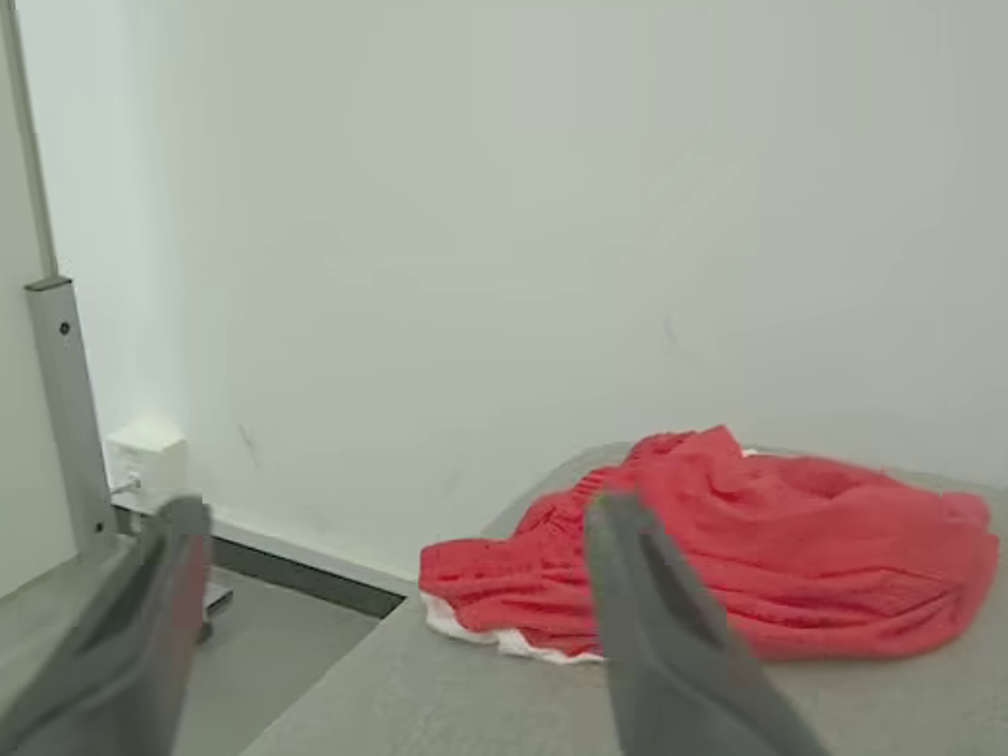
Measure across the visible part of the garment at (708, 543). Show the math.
True size ≈ 23.8 cm
Endpoints: (438, 543), (997, 543)
Size in the image = 997 − 438 = 559 px
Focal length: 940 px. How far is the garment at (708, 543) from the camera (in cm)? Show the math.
Depth = focal length × true size ÷ size in the image = 940 × 23.8 ÷ 559 = 40.0 cm
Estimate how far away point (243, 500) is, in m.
1.06
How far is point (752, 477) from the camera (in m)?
0.42
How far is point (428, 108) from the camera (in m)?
0.79
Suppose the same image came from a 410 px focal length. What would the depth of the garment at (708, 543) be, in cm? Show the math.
Depth = focal length × true size ÷ size in the image = 410 × 23.8 ÷ 559 = 17.5 cm
